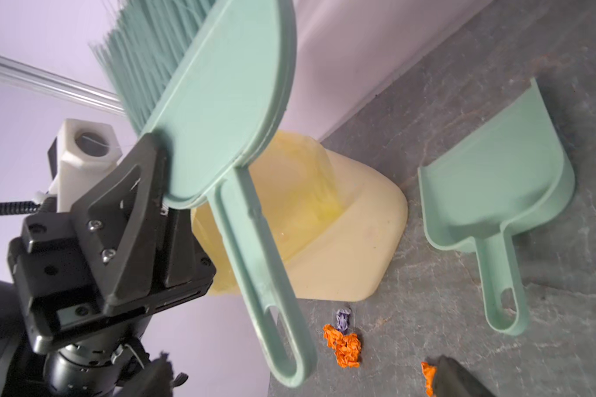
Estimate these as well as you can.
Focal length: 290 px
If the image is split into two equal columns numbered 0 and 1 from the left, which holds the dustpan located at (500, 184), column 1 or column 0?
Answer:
Column 1.
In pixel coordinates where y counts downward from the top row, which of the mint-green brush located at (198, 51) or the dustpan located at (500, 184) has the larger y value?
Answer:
The dustpan.
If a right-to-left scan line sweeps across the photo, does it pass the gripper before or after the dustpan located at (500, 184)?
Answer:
After.
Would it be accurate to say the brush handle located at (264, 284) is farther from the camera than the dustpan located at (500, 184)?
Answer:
No.
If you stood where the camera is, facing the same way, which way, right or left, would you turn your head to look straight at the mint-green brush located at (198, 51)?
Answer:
Left.
